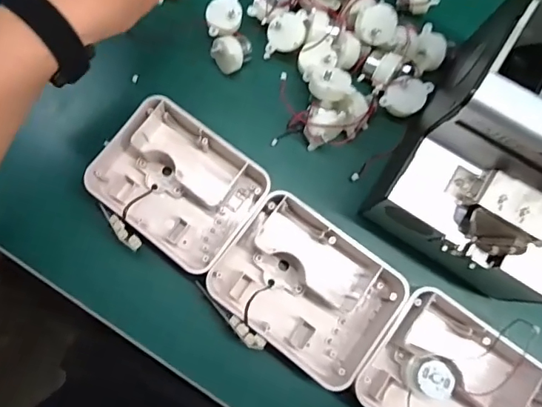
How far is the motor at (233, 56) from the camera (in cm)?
43.9
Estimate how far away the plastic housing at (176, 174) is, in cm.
40.5
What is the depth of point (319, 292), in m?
0.36
